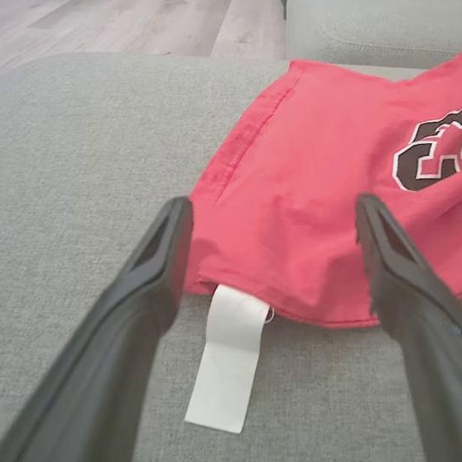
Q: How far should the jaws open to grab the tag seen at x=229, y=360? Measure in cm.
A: 2.6 cm.
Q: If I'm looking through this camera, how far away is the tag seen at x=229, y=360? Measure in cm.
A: 19.2 cm.
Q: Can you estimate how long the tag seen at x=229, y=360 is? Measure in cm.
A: 5.8 cm.
